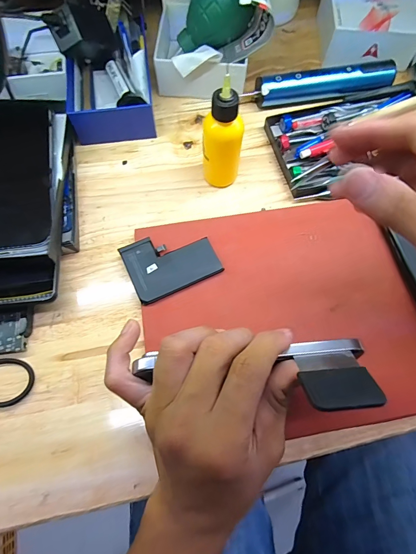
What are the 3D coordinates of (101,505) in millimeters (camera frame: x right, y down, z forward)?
(-76, 164, 237)

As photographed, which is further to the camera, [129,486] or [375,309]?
[375,309]

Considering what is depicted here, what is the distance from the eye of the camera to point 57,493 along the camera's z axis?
237 mm

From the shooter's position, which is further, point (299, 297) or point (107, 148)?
point (107, 148)

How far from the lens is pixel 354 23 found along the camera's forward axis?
14.23 inches

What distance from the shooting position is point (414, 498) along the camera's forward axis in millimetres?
364

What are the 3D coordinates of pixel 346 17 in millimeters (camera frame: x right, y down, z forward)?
(152, -286, 365)

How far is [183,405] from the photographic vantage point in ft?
0.561

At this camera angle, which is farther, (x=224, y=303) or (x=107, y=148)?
(x=107, y=148)

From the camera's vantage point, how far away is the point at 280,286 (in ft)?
0.939

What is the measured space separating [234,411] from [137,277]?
15.6cm

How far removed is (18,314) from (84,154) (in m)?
0.179

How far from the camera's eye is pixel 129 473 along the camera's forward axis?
0.239 m

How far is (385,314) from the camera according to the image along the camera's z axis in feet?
0.910

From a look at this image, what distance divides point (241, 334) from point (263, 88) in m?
0.284

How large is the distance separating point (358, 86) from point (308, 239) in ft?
0.660

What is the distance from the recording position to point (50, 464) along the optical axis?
243 millimetres

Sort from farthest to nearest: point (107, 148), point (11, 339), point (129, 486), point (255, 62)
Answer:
point (255, 62) > point (107, 148) > point (11, 339) > point (129, 486)

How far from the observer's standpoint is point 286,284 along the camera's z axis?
0.942 feet

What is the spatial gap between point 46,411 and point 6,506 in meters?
0.064

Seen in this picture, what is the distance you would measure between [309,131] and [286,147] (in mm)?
34

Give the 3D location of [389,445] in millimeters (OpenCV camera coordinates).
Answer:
(212, 197, 387)

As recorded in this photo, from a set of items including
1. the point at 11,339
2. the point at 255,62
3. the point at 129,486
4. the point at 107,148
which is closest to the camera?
the point at 129,486
